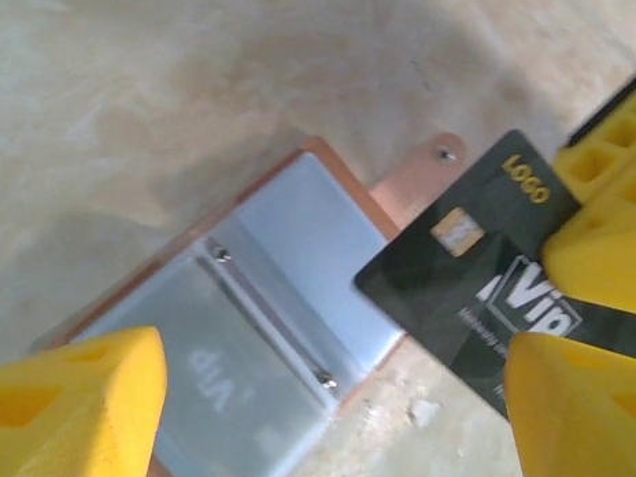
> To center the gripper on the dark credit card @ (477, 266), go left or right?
right
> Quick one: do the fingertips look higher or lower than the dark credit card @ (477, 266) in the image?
lower
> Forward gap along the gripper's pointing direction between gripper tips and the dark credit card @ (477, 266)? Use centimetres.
roughly 3.8 centimetres
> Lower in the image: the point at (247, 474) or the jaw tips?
the point at (247, 474)
